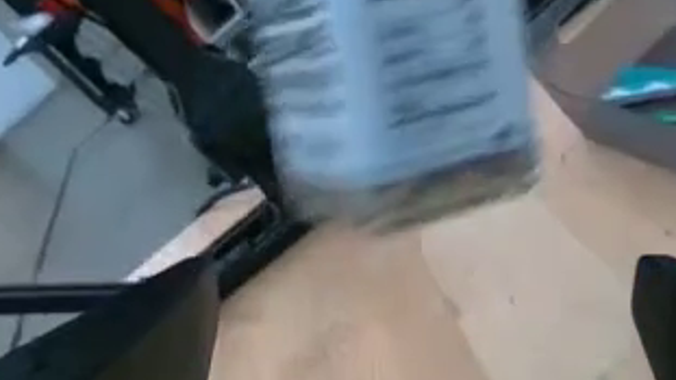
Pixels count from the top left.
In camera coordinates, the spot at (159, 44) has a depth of 558 millimetres.
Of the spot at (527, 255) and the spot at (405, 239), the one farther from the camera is the spot at (405, 239).
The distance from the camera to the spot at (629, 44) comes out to 507 millimetres.
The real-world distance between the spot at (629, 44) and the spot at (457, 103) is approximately 438 millimetres.
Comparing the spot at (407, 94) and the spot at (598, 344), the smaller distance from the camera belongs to the spot at (407, 94).
